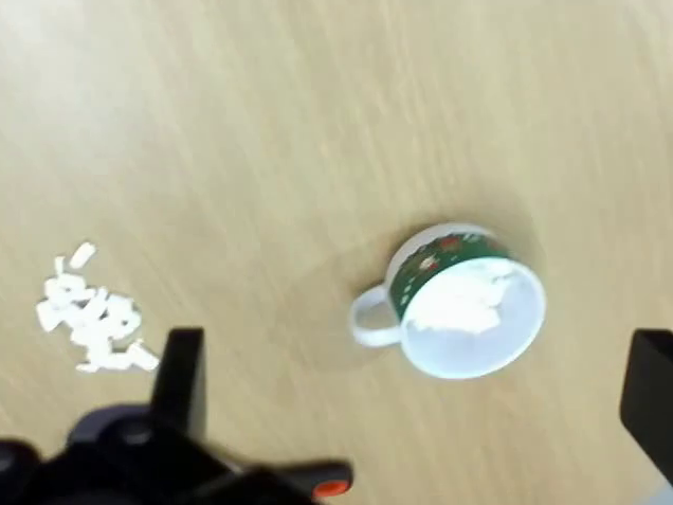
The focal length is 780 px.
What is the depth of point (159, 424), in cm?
11.8
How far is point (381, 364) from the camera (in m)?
0.75
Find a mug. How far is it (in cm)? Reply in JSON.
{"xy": [465, 295], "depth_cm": 65.6}
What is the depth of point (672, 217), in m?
0.71
